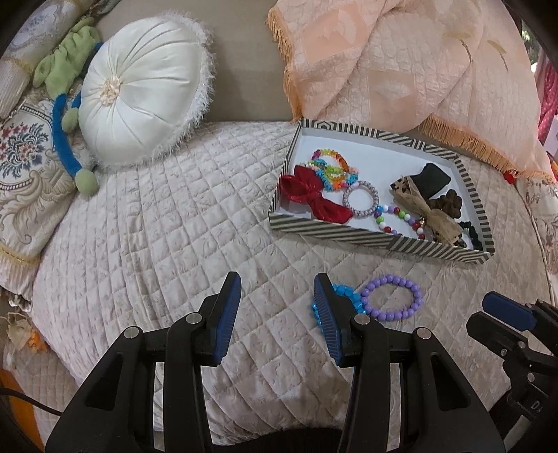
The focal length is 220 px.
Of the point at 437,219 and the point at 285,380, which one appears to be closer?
the point at 285,380

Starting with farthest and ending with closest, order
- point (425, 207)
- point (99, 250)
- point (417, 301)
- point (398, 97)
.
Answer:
point (398, 97) → point (99, 250) → point (425, 207) → point (417, 301)

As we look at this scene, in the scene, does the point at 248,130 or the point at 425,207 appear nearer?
the point at 425,207

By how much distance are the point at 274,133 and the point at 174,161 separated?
20.7 centimetres

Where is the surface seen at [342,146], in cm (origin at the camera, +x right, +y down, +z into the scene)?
(12.0, -14.7, 35.5)

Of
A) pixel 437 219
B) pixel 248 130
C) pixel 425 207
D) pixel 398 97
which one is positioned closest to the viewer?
pixel 437 219

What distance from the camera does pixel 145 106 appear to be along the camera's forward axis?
0.986 feet

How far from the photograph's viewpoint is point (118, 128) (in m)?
0.311

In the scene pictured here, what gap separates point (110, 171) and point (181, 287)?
1.257 feet

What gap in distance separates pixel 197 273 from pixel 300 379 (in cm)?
16.4

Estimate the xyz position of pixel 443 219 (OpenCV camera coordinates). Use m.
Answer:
(0.213, -0.012, 0.213)

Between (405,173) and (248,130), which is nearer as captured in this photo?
(405,173)

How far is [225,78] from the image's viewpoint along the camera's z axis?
0.399 metres

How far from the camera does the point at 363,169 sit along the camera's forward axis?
32.0 centimetres

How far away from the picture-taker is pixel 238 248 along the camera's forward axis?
25.9 cm

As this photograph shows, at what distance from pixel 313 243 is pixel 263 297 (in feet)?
0.284

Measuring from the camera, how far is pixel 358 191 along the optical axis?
0.966 feet

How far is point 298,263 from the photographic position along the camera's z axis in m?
0.241

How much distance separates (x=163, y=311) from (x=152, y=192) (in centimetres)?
21.7

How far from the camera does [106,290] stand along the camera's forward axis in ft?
0.745

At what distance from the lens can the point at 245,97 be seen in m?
0.433

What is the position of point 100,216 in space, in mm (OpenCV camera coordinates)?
(-339, -24, 315)

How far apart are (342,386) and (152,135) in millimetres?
477
